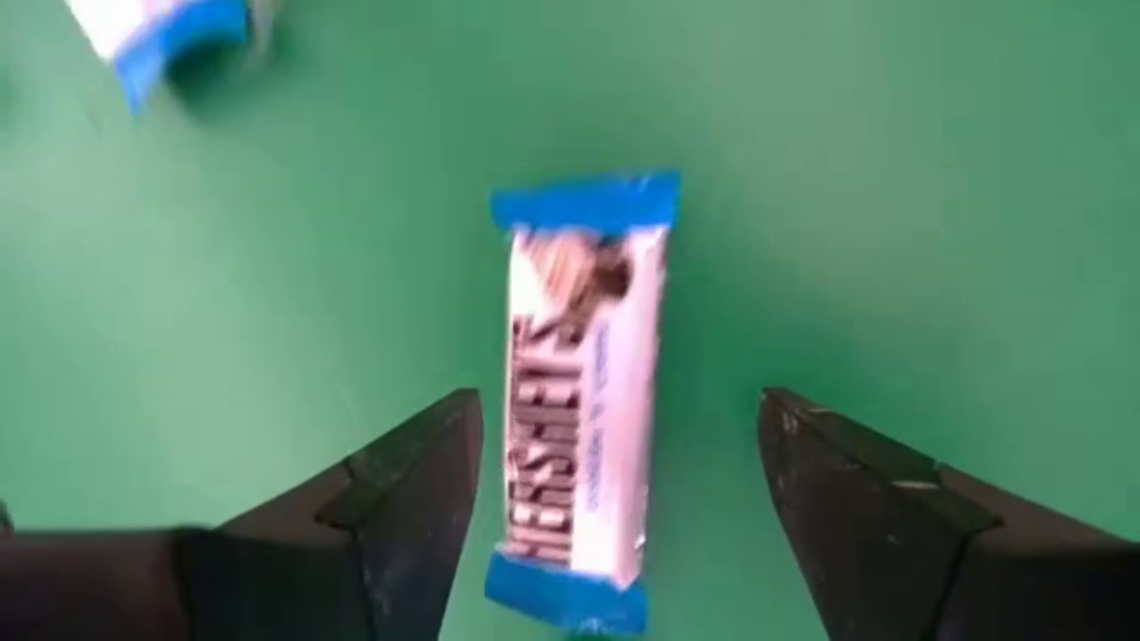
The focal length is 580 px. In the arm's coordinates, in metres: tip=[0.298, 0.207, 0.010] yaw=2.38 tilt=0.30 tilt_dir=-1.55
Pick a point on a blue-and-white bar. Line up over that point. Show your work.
Blue-and-white bar: at (574, 405)
Going straight down, the gripper lands at: (622, 414)
Gap right in the picture ≈ -0.008 m
Gap up in the picture ≈ 0.002 m
Picture right, in the arm's axes = (cos(yaw), sin(yaw)) = (cos(2.38), sin(2.38)) = (-0.724, 0.690)
Picture up, in the arm's axes = (-sin(yaw), cos(yaw)) = (-0.690, -0.724)
Move = gap right * picture right + gap up * picture up = -0.008 * (-0.724, 0.690) + 0.002 * (-0.690, -0.724) = (0.004, -0.007) m
Target = tip + move = (0.298, 0.207) + (0.004, -0.007) = (0.302, 0.200) m
Distance to move = sqrt(0.004^2 + (-0.007)^2) = 0.008 m
Lined up before the move (within 0.02 m)? 0.008 < 0.02, so yes
